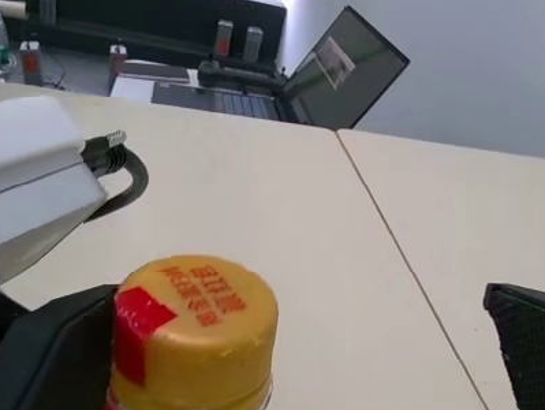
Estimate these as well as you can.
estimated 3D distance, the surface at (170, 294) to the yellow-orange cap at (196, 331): 10 millimeters
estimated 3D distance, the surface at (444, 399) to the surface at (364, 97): 632 millimeters
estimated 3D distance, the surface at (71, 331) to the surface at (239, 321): 28 millimeters
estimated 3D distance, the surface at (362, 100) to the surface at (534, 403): 813 millimeters
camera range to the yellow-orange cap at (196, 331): 86 millimeters
